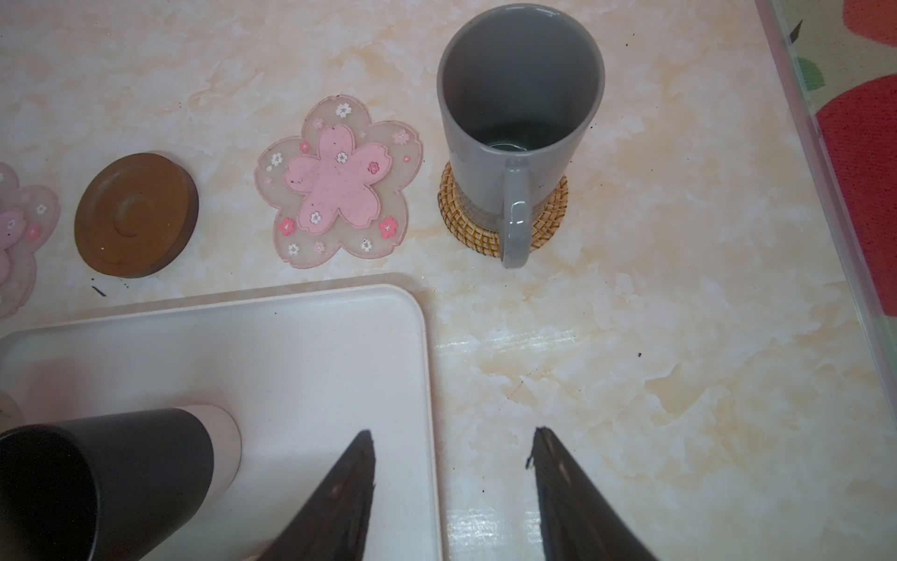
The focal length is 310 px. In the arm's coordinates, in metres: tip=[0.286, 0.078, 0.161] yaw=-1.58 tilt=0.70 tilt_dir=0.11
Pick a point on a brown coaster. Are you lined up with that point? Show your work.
Brown coaster: pixel (478, 238)
Going straight down, the gripper lands at: (468, 386)
Offset right in the picture ≈ 0.010 m
Offset up in the picture ≈ 0.109 m
Picture right, in the arm's axes = (cos(yaw), sin(yaw)) = (cos(-1.58), sin(-1.58)) = (-0.009, -1.000)
Picture up, in the arm's axes = (-sin(yaw), cos(yaw)) = (1.000, -0.009)
Move = offset right · picture right + offset up · picture up = 0.010 · (-0.009, -1.000) + 0.109 · (1.000, -0.009) = (0.109, -0.011) m
Goal = tip + move = (0.286, 0.078) + (0.109, -0.011) = (0.395, 0.067) m
Distance to move = √(0.109² + (-0.011)²) = 0.110 m
Lined up (within 0.02 m)? 0.110 ≥ 0.02, so no
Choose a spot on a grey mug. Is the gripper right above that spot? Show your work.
Grey mug: pixel (521, 67)
Going straight down, the gripper lands at: (468, 386)
Offset right in the picture ≈ 0.038 m
Offset up in the picture ≈ 0.179 m
Picture right, in the arm's axes = (cos(yaw), sin(yaw)) = (cos(-1.58), sin(-1.58)) = (-0.009, -1.000)
Picture up, in the arm's axes = (-sin(yaw), cos(yaw)) = (1.000, -0.009)
Move = offset right · picture right + offset up · picture up = 0.038 · (-0.009, -1.000) + 0.179 · (1.000, -0.009) = (0.179, -0.040) m
Goal = tip + move = (0.286, 0.078) + (0.179, -0.040) = (0.465, 0.038) m
Distance to move = √(0.179² + (-0.040)²) = 0.183 m
Lined up (within 0.02 m)? 0.183 ≥ 0.02, so no
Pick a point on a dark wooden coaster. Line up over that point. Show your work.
Dark wooden coaster: pixel (138, 207)
Going straight down, the gripper lands at: (468, 386)
Offset right in the picture ≈ -0.297 m
Offset up in the picture ≈ 0.146 m
Picture right, in the arm's axes = (cos(yaw), sin(yaw)) = (cos(-1.58), sin(-1.58)) = (-0.009, -1.000)
Picture up, in the arm's axes = (-sin(yaw), cos(yaw)) = (1.000, -0.009)
Move = offset right · picture right + offset up · picture up = -0.297 · (-0.009, -1.000) + 0.146 · (1.000, -0.009) = (0.149, 0.296) m
Goal = tip + move = (0.286, 0.078) + (0.149, 0.296) = (0.435, 0.374) m
Distance to move = √(0.149² + 0.296²) = 0.331 m
Lined up to begin with (within 0.02 m)? 0.331 ≥ 0.02, so no
